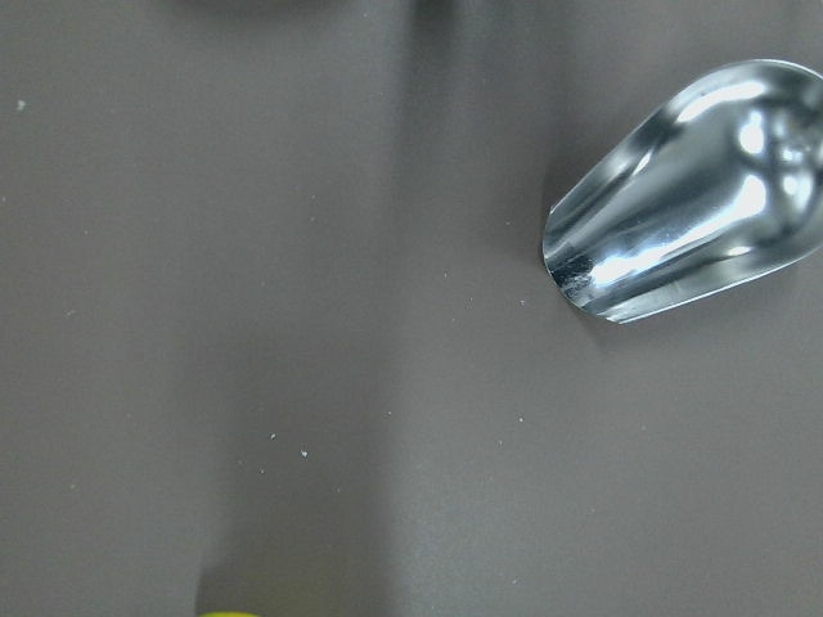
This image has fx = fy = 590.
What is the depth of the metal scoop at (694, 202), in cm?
28.7
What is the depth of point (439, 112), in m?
0.317
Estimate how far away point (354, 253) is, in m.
0.319
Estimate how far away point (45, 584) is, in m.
0.328
